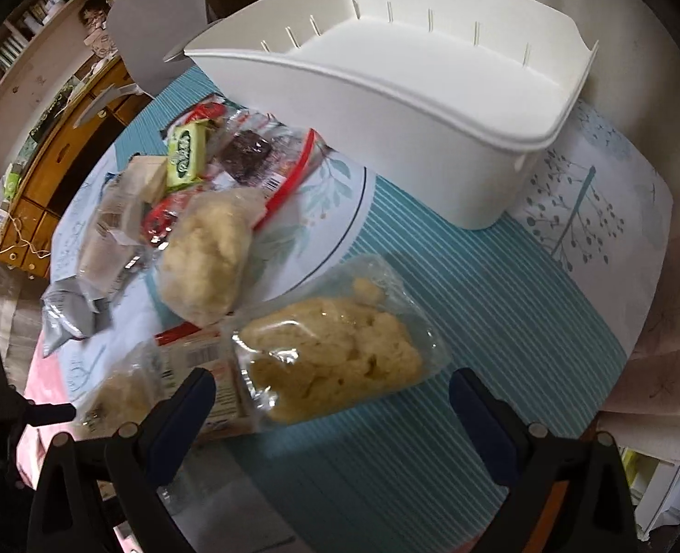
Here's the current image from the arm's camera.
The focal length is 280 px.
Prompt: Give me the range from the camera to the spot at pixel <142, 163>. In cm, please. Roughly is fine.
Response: Around 24 centimetres.

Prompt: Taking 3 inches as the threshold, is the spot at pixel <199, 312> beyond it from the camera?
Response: Yep.

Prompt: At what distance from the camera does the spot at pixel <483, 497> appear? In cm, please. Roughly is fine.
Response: Somewhere near 11 centimetres.

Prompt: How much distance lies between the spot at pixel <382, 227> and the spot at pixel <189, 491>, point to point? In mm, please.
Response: Roughly 241 millimetres in a straight line.

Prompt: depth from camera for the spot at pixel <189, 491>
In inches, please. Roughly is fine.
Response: About 6 inches.

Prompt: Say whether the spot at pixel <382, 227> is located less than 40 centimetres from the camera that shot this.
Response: Yep.

